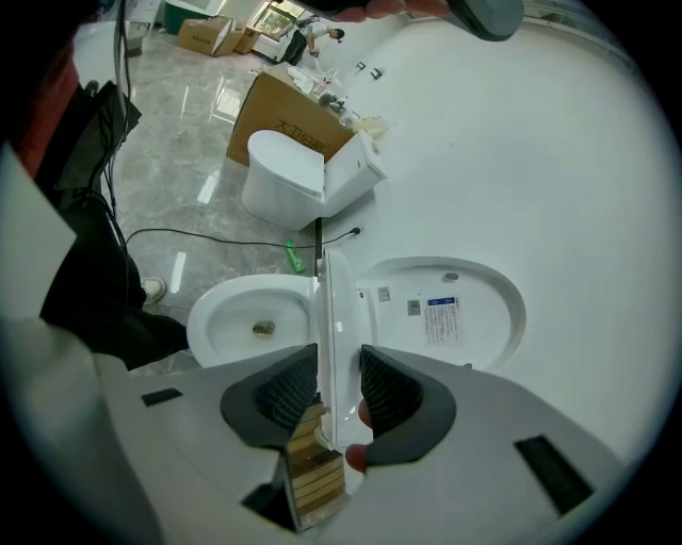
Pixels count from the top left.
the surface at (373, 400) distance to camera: 9.0 centimeters
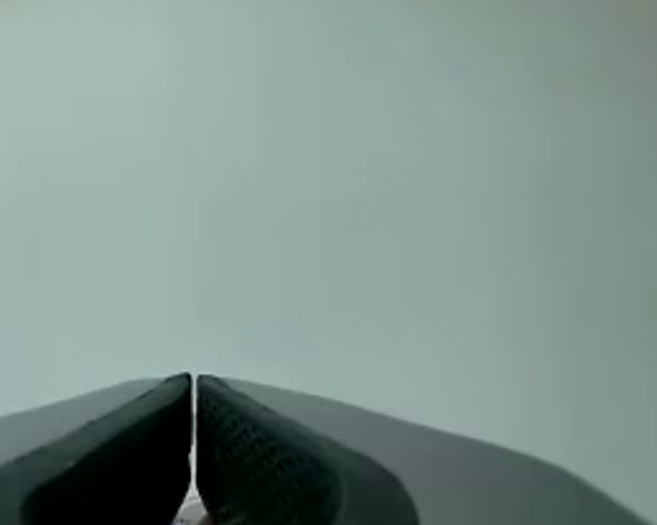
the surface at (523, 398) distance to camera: 68.1 centimeters
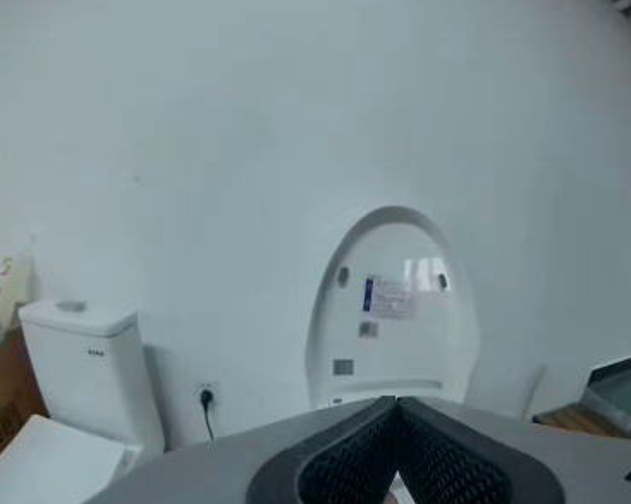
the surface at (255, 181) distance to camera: 69.1 centimeters
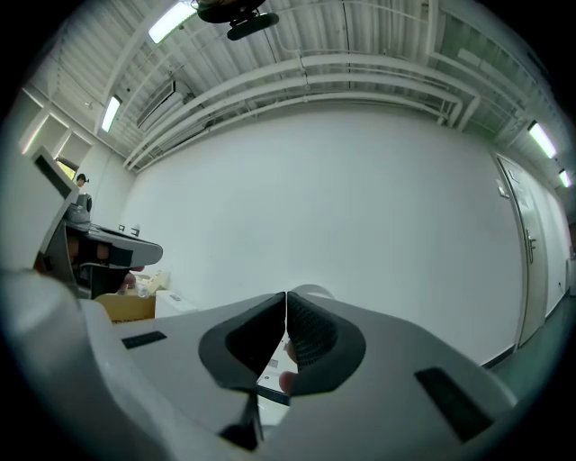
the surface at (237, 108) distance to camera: 121.2 centimeters
